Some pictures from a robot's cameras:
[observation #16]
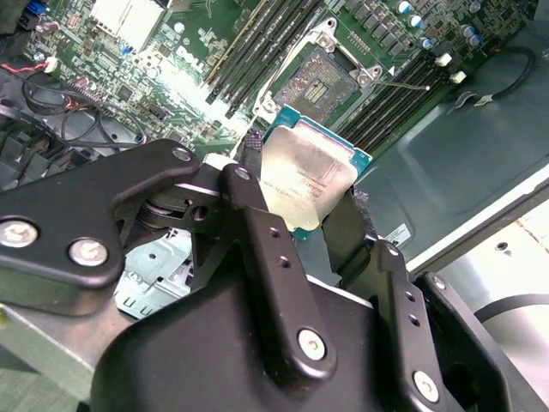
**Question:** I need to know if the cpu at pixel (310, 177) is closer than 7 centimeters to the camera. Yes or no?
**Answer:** no

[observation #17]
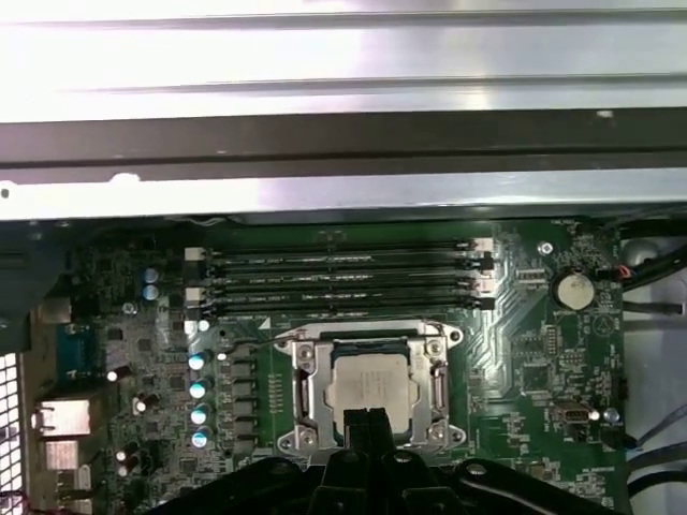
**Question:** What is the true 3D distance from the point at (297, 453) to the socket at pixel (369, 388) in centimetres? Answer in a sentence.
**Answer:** The distance from the point at (297, 453) to the socket at pixel (369, 388) is 5.3 centimeters.

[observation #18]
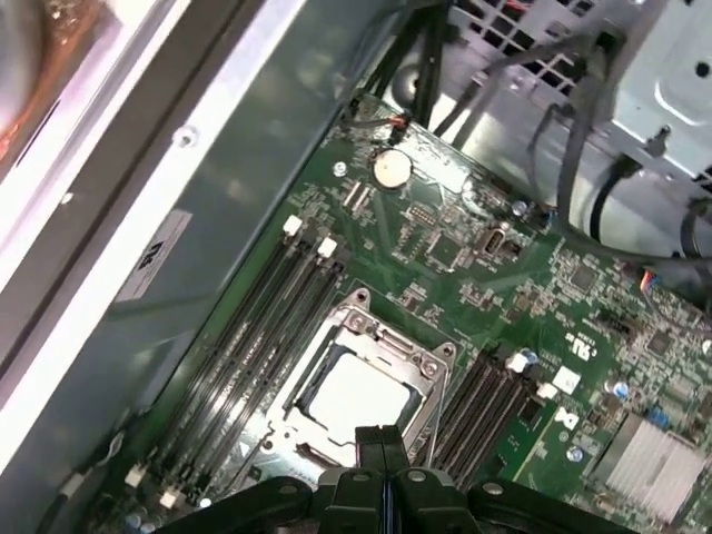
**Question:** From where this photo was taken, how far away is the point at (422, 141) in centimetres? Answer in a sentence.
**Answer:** The range from the camera to the point at (422, 141) is 24.0 centimeters.

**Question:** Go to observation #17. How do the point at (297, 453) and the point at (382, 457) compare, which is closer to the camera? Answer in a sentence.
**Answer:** Between the point at (297, 453) and the point at (382, 457), the one that comes first in depth is the point at (382, 457).

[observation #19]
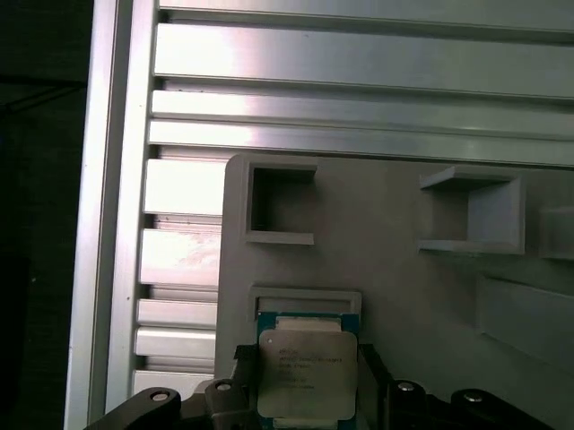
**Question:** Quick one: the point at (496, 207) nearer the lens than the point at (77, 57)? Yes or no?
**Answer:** yes

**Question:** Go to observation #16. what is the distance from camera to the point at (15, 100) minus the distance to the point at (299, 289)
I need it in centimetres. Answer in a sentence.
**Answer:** Relative to the camera, the point at (15, 100) is deeper than the point at (299, 289) by 22.6 centimeters.

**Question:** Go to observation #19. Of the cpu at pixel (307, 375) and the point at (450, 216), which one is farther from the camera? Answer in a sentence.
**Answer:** Between the point at (450, 216) and the cpu at pixel (307, 375), the more distant from the lens is the point at (450, 216).

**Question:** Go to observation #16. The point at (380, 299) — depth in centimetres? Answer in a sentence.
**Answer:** The camera is separated from the point at (380, 299) by 9.4 centimeters.

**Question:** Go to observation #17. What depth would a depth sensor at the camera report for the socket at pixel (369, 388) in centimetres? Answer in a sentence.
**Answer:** The distance between the lens and the socket at pixel (369, 388) is 22.4 centimeters.

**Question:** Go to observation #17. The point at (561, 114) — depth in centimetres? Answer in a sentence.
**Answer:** Relative to the camera, the point at (561, 114) sits at a depth of 8.1 centimeters.

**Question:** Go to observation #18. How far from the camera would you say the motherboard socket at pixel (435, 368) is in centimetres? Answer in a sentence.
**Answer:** The camera is separated from the motherboard socket at pixel (435, 368) by 23.3 centimeters.

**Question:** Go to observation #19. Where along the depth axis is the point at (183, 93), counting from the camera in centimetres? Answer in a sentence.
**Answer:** The distance between the lens and the point at (183, 93) is 20.5 centimeters.

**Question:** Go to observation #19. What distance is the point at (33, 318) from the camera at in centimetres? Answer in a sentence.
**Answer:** The photo places the point at (33, 318) at a depth of 101.7 centimeters.

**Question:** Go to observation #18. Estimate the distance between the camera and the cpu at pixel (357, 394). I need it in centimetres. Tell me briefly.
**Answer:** The cpu at pixel (357, 394) sits 23.0 centimeters from the camera.

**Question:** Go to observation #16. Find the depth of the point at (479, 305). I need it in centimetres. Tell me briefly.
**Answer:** The point at (479, 305) is at a depth of 33.8 centimeters.

